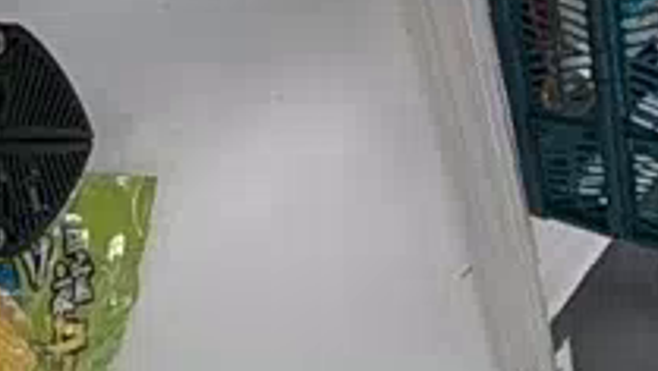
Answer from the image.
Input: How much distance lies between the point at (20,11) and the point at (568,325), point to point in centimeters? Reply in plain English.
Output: Close to 265.0 cm.
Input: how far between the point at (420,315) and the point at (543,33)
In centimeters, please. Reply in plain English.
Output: Close to 19.1 cm.
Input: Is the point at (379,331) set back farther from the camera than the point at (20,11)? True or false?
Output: True
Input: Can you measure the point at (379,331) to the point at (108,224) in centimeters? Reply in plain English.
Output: Close to 22.2 cm.
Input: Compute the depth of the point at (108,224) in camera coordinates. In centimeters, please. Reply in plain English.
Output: 24.0 cm.
